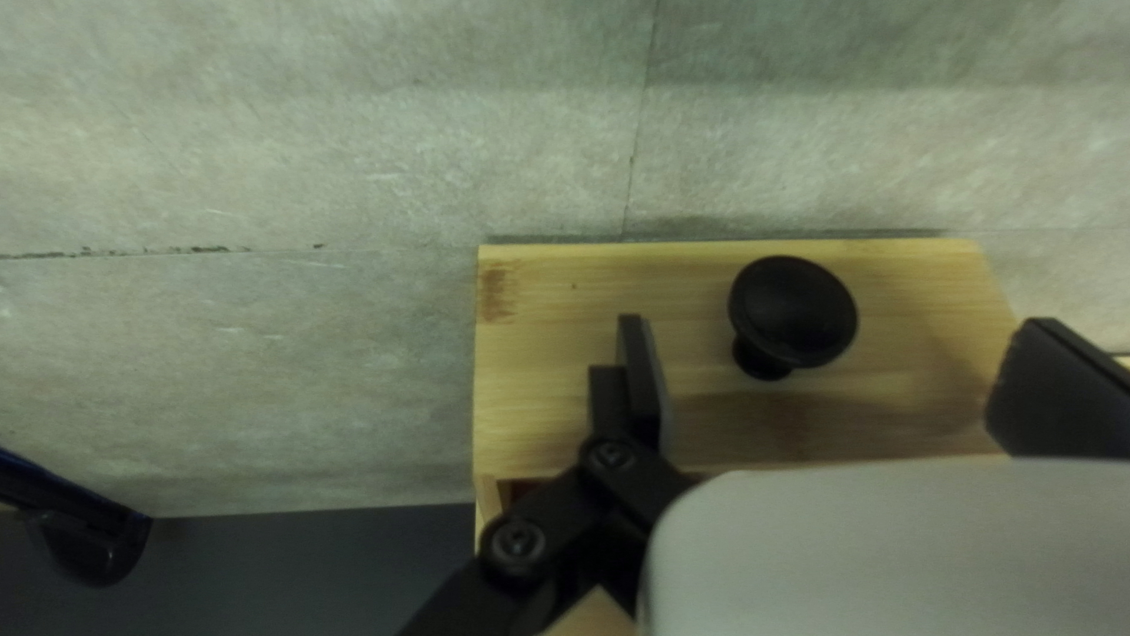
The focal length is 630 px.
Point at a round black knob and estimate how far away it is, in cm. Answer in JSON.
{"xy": [794, 318], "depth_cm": 15.9}
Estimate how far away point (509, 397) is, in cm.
16.4
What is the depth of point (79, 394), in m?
0.276
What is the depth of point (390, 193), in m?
0.177
